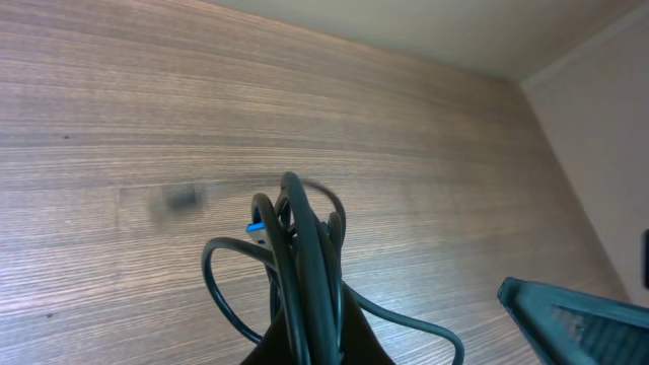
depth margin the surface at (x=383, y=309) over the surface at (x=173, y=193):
2.5 inches
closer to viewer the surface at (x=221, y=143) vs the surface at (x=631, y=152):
The surface at (x=221, y=143)
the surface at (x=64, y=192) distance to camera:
11.2 inches
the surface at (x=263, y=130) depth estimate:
16.4 inches
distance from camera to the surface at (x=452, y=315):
17.6 inches
